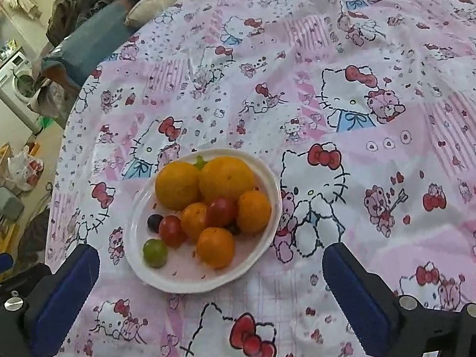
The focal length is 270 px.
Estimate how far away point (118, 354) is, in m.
0.246
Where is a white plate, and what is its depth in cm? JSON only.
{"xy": [253, 255], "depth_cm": 25.5}
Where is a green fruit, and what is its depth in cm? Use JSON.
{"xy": [155, 253], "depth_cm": 29.2}
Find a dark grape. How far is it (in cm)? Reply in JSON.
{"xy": [155, 223], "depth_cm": 33.8}
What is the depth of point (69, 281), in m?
0.084
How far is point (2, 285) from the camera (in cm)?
13.3
